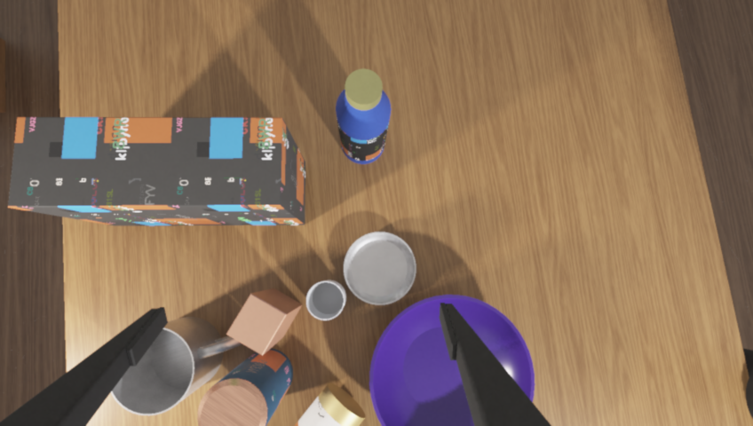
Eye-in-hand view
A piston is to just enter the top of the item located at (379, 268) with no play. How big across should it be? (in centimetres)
7.5cm
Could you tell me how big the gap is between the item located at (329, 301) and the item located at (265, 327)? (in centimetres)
1.1cm
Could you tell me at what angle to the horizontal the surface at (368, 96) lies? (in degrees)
0 deg
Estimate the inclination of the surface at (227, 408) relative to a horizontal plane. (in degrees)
0 deg
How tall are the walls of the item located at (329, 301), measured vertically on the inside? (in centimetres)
4.5cm
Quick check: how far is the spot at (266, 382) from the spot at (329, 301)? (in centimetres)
12.6cm
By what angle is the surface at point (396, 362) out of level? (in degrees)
36 deg
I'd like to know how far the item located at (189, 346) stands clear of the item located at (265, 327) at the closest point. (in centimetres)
0.6cm
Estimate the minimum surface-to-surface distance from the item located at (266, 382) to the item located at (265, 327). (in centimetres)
1.4cm
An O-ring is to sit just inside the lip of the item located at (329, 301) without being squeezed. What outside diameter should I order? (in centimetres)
3.6cm
